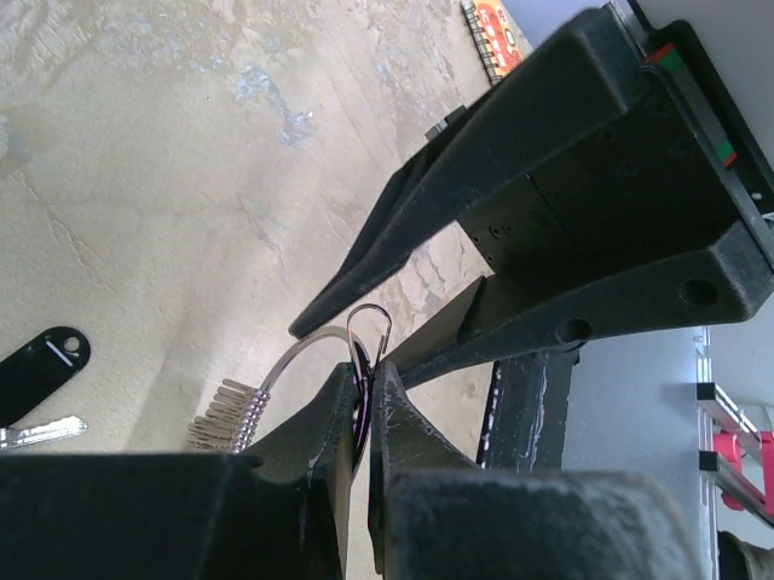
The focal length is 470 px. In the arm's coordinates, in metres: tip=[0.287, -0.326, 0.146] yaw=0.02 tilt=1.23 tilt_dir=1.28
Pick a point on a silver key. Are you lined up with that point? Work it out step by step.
Silver key: at (65, 428)
Where the gripper would land if it went straight down: (207, 394)
Offset right in the image: about -0.059 m
Offset up in the image: about -0.017 m
Image right, in the arm's axes = (cos(yaw), sin(yaw)) = (cos(0.02), sin(0.02)) = (1.000, 0.020)
Image up, in the arm's axes = (-sin(yaw), cos(yaw)) = (-0.020, 1.000)
Move = offset right * image right + offset up * image up = -0.059 * (1.000, 0.020) + (-0.017) * (-0.020, 1.000) = (-0.059, -0.018) m
Goal = tip + move = (0.287, -0.326) + (-0.059, -0.018) = (0.228, -0.344) m
Length of the move = sqrt((-0.059)^2 + (-0.018)^2) = 0.062 m
Lined up (within 0.02 m)? 0.062 >= 0.02, so no
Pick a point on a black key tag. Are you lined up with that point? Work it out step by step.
Black key tag: at (55, 355)
Where the gripper would land if it went straight down: (207, 394)
Offset right in the image: about -0.069 m
Offset up in the image: about 0.012 m
Image right, in the arm's axes = (cos(yaw), sin(yaw)) = (cos(0.02), sin(0.02)) = (1.000, 0.020)
Image up, in the arm's axes = (-sin(yaw), cos(yaw)) = (-0.020, 1.000)
Move = offset right * image right + offset up * image up = -0.069 * (1.000, 0.020) + 0.012 * (-0.020, 1.000) = (-0.069, 0.011) m
Goal = tip + move = (0.287, -0.326) + (-0.069, 0.011) = (0.218, -0.315) m
Length of the move = sqrt((-0.069)^2 + 0.011^2) = 0.070 m
Lined up (within 0.02 m)? 0.070 >= 0.02, so no
